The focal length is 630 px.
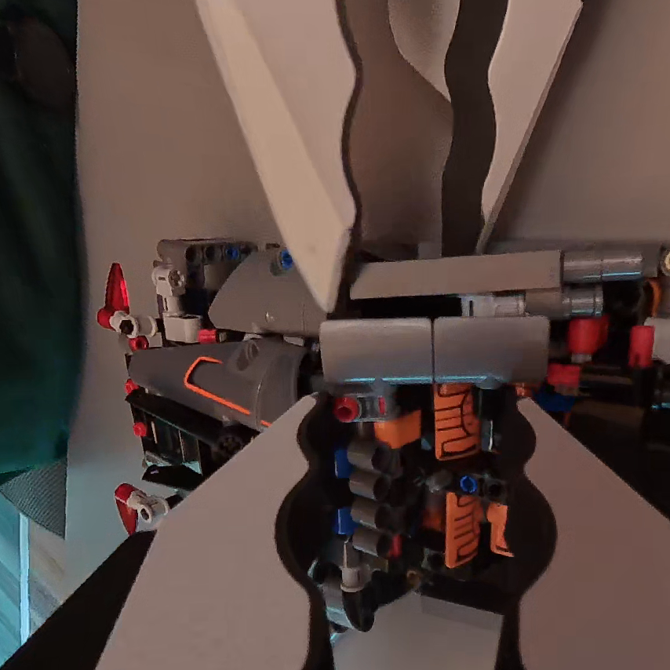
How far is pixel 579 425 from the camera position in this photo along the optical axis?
135 millimetres

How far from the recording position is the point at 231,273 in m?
0.213

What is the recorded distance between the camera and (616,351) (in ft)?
0.473

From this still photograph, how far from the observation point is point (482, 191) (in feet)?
0.481

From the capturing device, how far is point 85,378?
35.8cm

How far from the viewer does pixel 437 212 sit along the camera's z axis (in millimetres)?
201

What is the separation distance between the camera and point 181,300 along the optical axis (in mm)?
218

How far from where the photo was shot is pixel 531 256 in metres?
0.138
